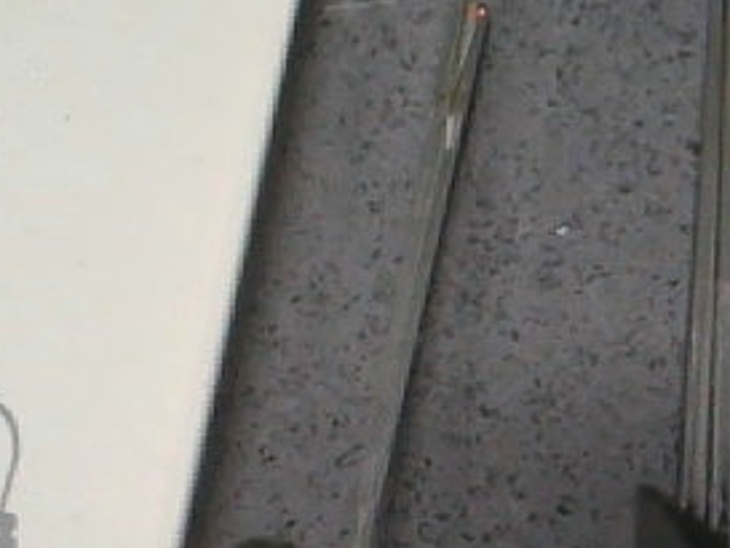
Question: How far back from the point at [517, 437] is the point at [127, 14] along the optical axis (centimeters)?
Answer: 4.2 centimetres.

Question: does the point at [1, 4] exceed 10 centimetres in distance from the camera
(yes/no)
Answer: Yes.

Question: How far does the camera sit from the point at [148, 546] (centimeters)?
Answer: 26.8 centimetres.

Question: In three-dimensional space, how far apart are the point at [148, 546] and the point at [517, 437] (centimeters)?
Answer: 7.8 centimetres.

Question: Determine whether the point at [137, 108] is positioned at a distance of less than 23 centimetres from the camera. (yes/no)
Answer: No.

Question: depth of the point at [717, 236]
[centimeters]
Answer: 28.5 centimetres.

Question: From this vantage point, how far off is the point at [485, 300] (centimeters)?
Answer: 28.5 centimetres.

